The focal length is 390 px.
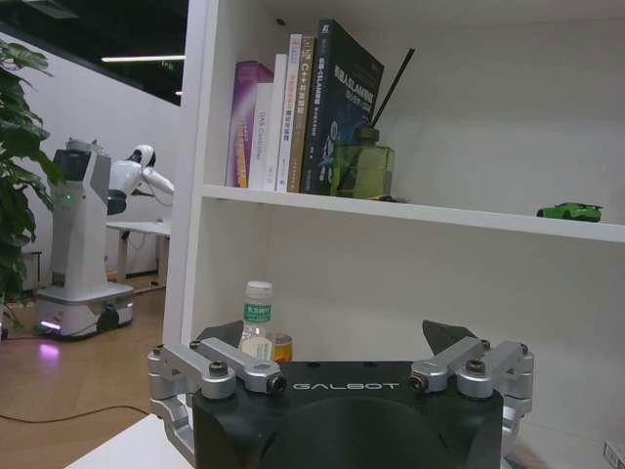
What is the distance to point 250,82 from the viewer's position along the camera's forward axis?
61.2 cm

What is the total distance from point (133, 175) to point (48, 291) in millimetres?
1017

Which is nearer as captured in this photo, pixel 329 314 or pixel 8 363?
pixel 329 314

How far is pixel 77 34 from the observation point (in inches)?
252.47

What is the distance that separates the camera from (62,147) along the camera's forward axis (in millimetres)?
3655

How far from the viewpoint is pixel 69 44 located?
20.031ft

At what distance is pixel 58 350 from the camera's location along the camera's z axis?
8.024 feet

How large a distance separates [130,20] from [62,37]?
1.098 meters

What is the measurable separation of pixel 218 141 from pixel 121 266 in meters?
3.558

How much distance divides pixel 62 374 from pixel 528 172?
2494 millimetres

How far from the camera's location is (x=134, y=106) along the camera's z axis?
14.271 feet

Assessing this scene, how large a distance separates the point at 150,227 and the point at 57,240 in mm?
1081

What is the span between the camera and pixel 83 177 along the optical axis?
98.96 inches

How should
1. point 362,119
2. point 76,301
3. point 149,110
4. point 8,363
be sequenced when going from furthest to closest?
1. point 149,110
2. point 76,301
3. point 8,363
4. point 362,119

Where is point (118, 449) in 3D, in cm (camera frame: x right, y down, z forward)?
(-24.9, 27.0, 48.6)

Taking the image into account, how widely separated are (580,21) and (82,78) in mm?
4389

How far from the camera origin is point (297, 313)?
799 mm

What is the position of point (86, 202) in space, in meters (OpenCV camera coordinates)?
(-1.519, -0.243, 2.551)

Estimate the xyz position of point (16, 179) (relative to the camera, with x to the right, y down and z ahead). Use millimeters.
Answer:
(-1565, -315, 2002)

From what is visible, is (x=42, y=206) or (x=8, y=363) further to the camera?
(x=42, y=206)

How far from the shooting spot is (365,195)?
613mm

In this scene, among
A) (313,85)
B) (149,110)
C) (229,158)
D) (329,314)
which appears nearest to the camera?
(313,85)

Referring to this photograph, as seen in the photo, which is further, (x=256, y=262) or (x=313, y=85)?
(x=256, y=262)
